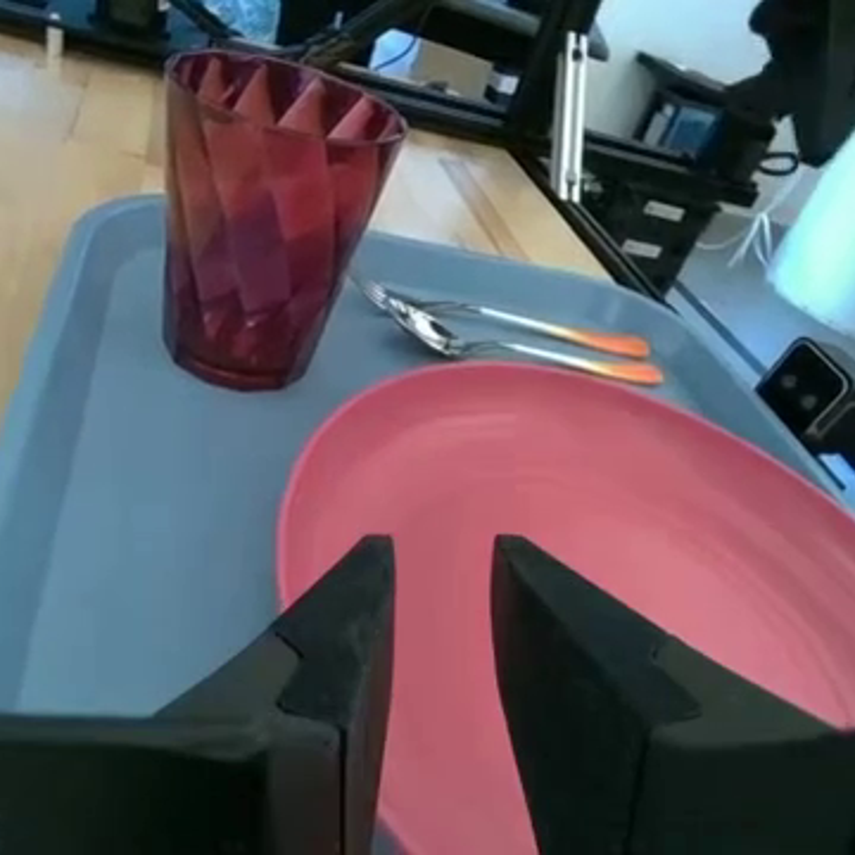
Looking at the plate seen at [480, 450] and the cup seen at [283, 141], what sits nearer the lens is the cup.
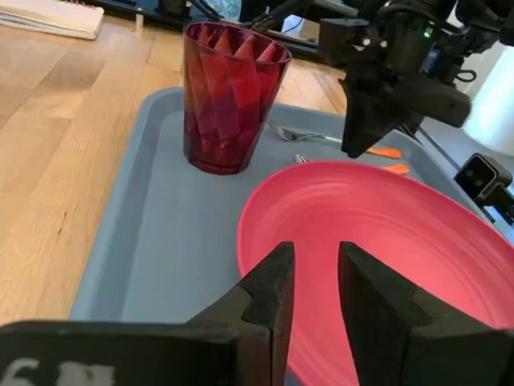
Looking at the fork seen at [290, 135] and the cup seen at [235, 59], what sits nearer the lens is the cup.
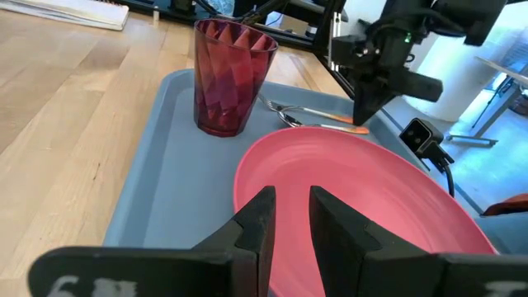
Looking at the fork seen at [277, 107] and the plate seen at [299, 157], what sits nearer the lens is the plate.
